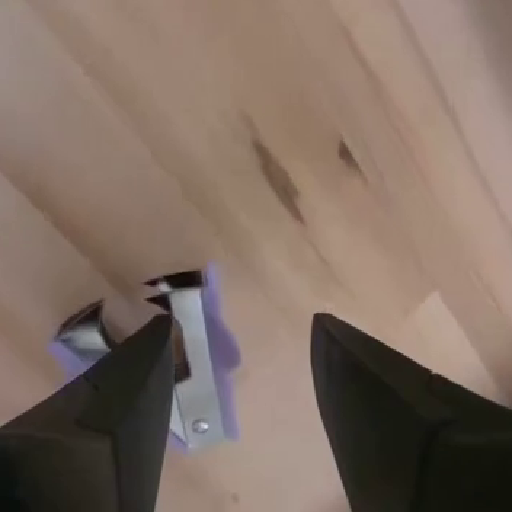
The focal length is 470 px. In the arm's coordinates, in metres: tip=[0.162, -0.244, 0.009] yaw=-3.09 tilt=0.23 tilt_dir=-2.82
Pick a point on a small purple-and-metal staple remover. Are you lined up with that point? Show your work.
Small purple-and-metal staple remover: pixel (185, 354)
Going straight down, the gripper lands at: (222, 297)
Offset right in the picture: about -0.013 m
Offset up in the picture: about -0.008 m
Picture right, in the arm's axes = (cos(yaw), sin(yaw)) = (cos(-3.09), sin(-3.09)) = (-0.999, -0.052)
Picture up, in the arm's axes = (-sin(yaw), cos(yaw)) = (0.052, -0.999)
Move = offset right * picture right + offset up * picture up = -0.013 * (-0.999, -0.052) + (-0.008) * (0.052, -0.999) = (0.013, 0.009) m
New position = tip + move = (0.162, -0.244) + (0.013, 0.009) = (0.175, -0.235) m
Distance to move = sqrt(0.013^2 + 0.009^2) = 0.016 m
Lined up (within 0.02 m)? 0.016 < 0.02, so yes
